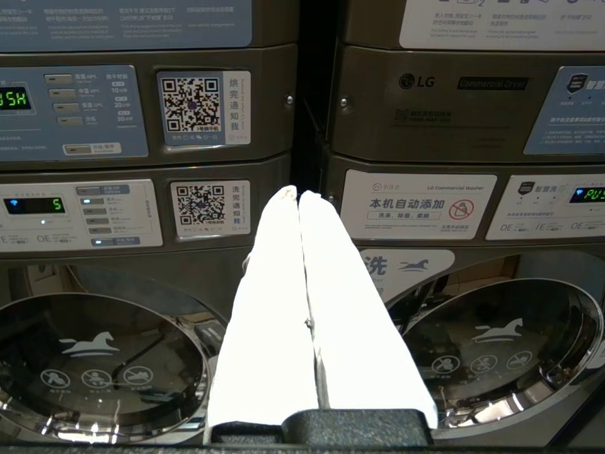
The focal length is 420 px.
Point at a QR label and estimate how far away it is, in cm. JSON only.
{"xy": [210, 202], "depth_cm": 54.8}
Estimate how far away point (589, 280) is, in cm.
68.3
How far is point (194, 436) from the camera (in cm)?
86.8
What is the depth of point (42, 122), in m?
0.452
